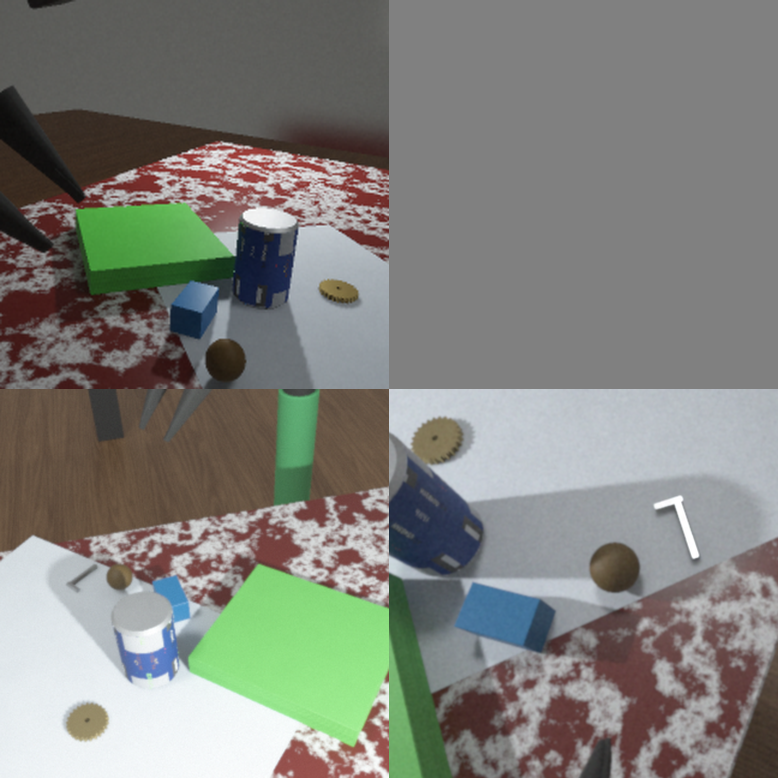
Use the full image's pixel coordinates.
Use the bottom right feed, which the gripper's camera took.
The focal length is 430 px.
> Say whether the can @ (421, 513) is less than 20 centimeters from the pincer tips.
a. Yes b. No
b
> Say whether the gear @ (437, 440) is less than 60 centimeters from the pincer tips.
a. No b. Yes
b
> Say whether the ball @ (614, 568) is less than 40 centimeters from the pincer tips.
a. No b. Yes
b
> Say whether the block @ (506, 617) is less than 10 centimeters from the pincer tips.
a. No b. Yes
a
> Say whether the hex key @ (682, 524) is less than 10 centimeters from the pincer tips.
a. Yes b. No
b
